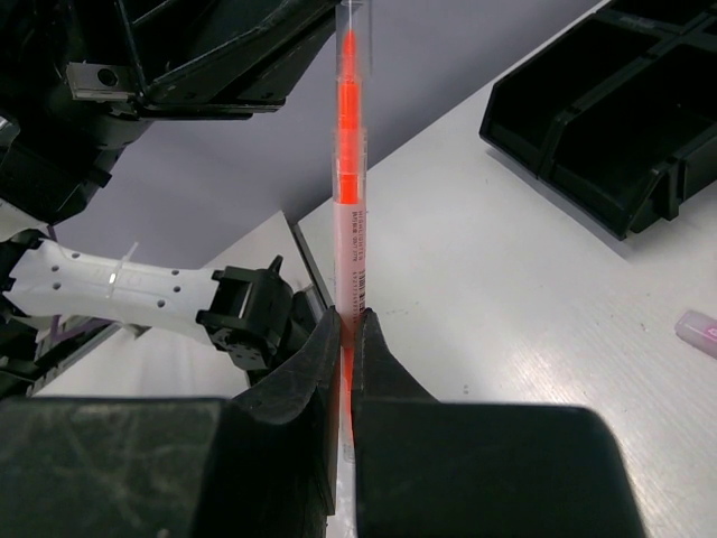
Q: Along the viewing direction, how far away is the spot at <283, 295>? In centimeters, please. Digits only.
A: 43.8
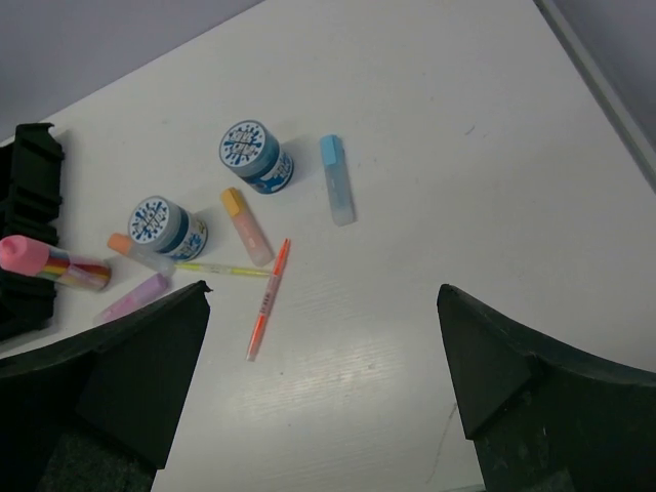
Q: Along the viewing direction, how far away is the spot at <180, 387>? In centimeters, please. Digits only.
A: 12.5
